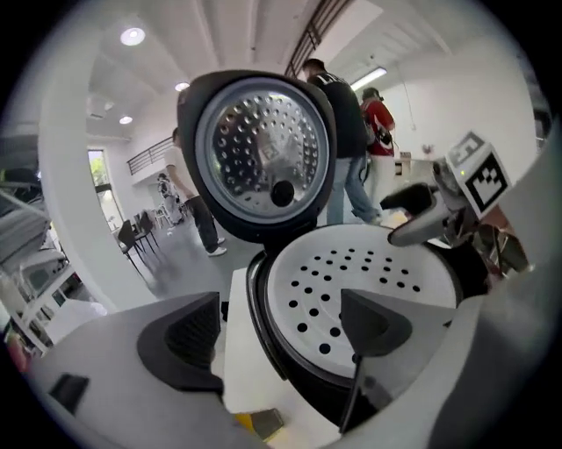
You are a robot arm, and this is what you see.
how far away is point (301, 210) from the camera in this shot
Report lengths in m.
About 0.25 meters.
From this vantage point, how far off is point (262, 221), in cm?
About 21 centimeters.
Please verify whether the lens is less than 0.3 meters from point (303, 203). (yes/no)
Yes.
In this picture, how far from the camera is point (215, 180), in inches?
About 6 inches.
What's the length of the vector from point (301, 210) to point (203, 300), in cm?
About 22 centimeters.
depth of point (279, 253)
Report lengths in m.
About 0.21 meters.
